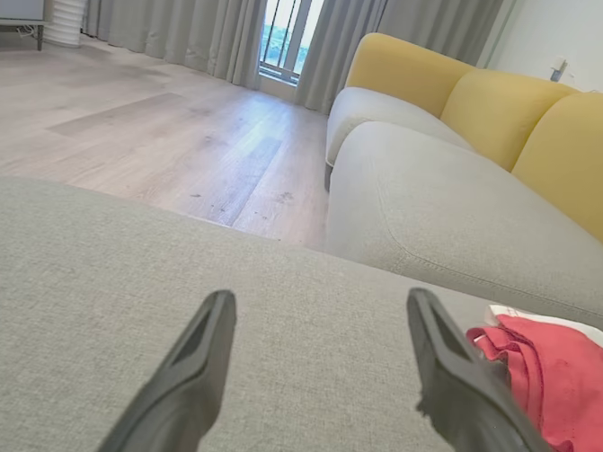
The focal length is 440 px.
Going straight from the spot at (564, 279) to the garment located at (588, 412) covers 0.482 m.
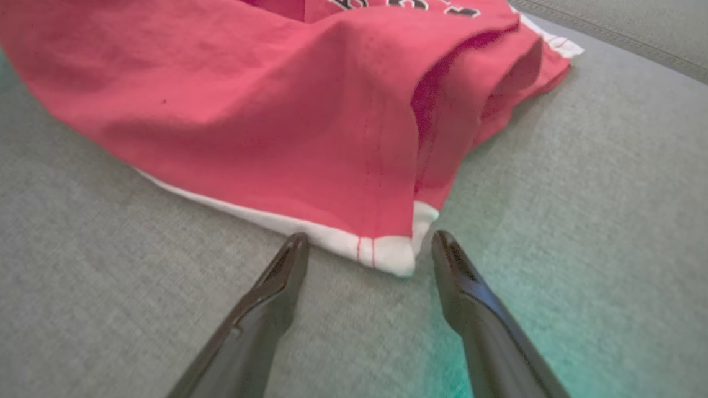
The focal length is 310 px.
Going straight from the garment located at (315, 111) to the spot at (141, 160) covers 0.069 m.
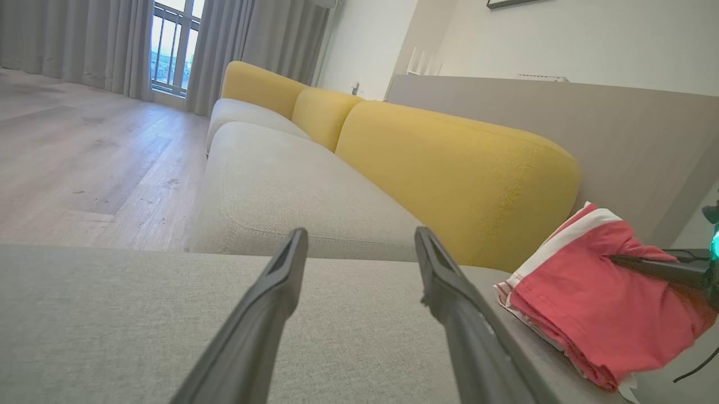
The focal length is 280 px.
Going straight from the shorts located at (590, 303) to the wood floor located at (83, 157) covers 1.799 m.
